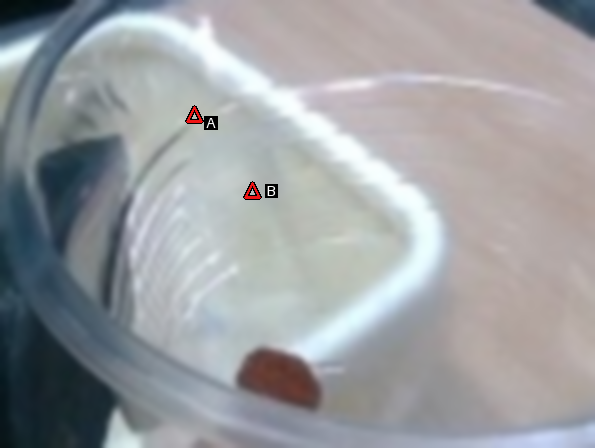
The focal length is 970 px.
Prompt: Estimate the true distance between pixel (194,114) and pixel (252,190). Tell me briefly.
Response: roughly 0.9 inches

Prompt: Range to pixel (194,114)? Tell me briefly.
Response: 4.8 inches or so.

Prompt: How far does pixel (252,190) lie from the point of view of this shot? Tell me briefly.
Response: That's 5.5 inches.

